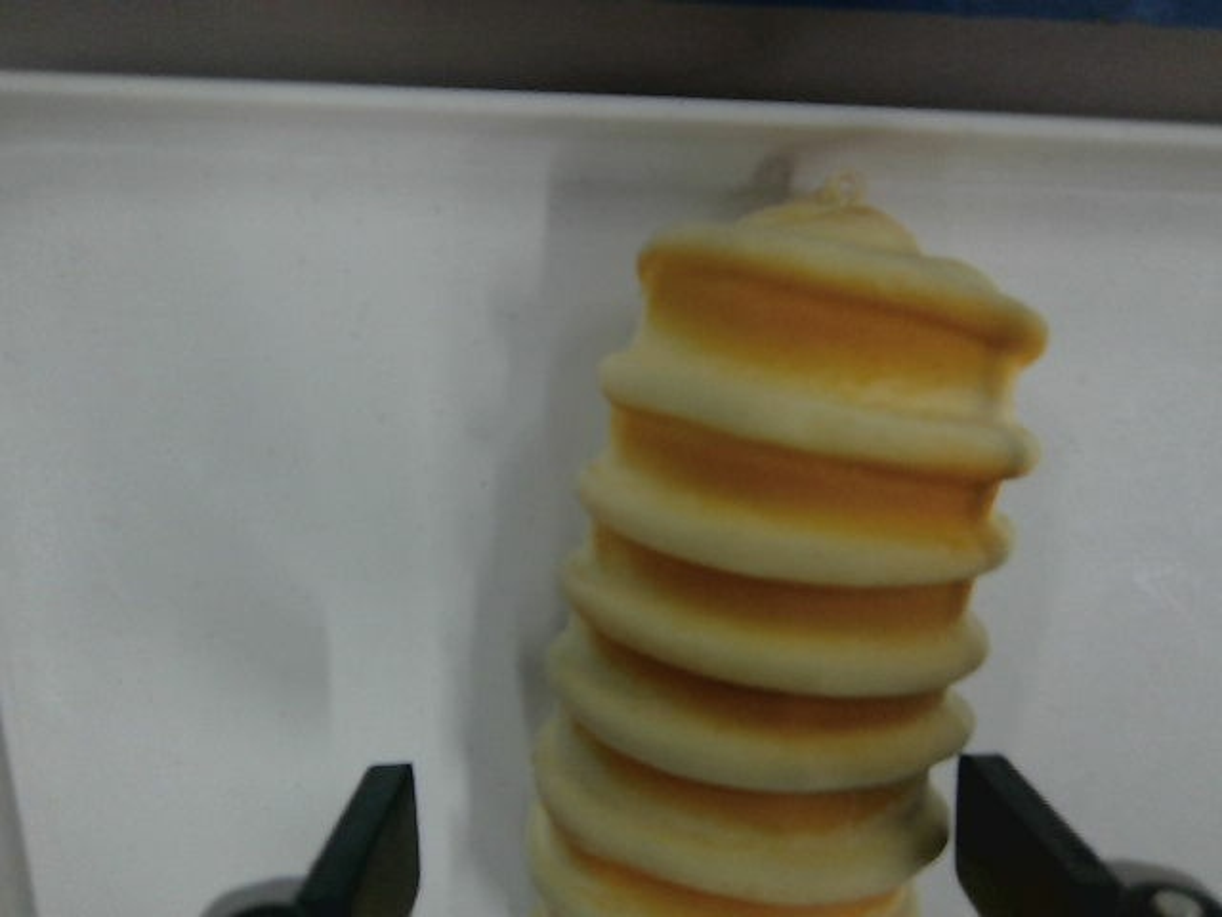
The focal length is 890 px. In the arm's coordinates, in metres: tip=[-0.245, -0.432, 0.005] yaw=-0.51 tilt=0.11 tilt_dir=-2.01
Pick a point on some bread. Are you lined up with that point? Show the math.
Bread: at (802, 575)
Spot straight below the gripper: (675, 742)
Offset right in the picture ≈ 0.012 m
Offset up in the picture ≈ 0.054 m
Picture right, in the arm's axes = (cos(yaw), sin(yaw)) = (cos(-0.51), sin(-0.51)) = (0.873, -0.488)
Picture up, in the arm's axes = (-sin(yaw), cos(yaw)) = (0.488, 0.873)
Move = offset right * picture right + offset up * picture up = 0.012 * (0.873, -0.488) + 0.054 * (0.488, 0.873) = (0.037, 0.041) m
New position = tip + move = (-0.245, -0.432) + (0.037, 0.041) = (-0.208, -0.391) m
Length of the move = sqrt(0.037^2 + 0.041^2) = 0.055 m
Lined up (within 0.02 m)? 0.055 >= 0.02, so no
